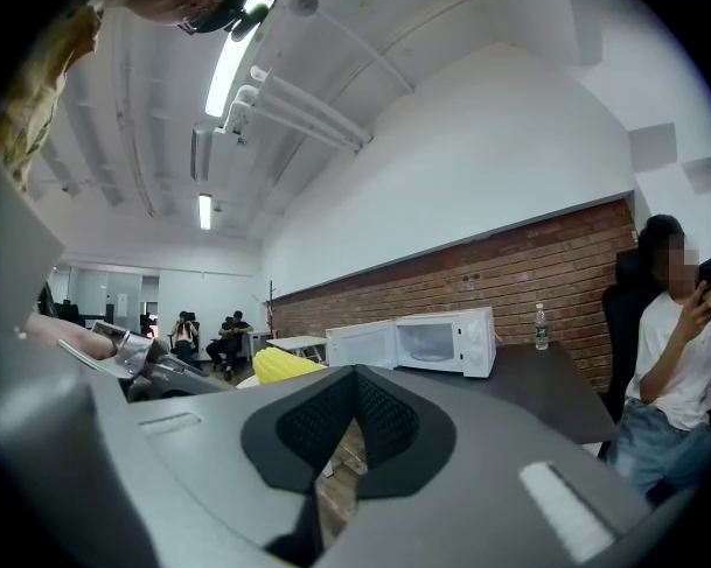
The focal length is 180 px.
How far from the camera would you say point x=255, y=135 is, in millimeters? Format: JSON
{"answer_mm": 1677}
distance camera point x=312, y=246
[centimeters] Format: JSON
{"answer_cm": 226.8}
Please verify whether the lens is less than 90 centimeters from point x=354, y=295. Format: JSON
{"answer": false}
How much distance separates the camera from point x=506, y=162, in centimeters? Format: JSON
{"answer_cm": 70.2}
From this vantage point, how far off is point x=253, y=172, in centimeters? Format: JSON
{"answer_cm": 227.7}
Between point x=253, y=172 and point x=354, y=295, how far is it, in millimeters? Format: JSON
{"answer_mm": 2499}
